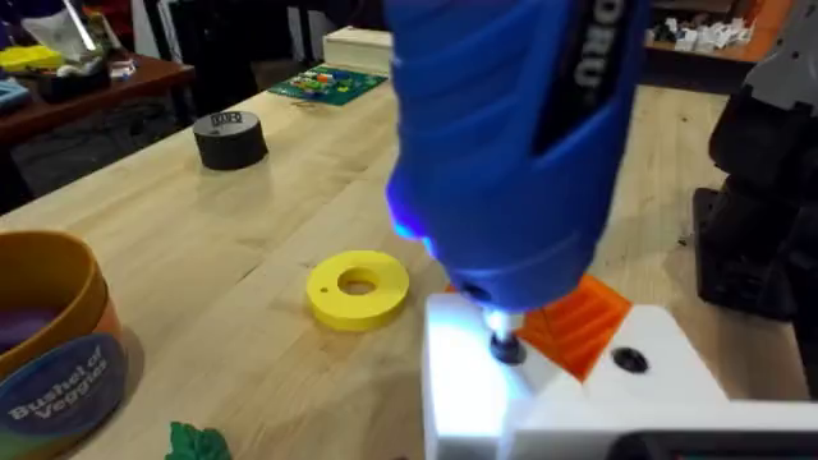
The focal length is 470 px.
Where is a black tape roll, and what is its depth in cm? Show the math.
Location: (230, 138)
Endpoints: (198, 148), (262, 132)
Span in the image = √((262 − 198)² + (148 − 132)²) = 66 px
Physical span ≈ 8.4 cm
Depth = focal length × physical span / span in the image = 470 × 8.4 / 66 = 59.8 cm
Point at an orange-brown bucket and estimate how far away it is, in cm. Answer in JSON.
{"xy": [51, 339], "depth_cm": 25.6}
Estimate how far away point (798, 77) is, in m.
0.326
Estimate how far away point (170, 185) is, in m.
0.580
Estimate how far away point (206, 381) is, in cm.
34.4
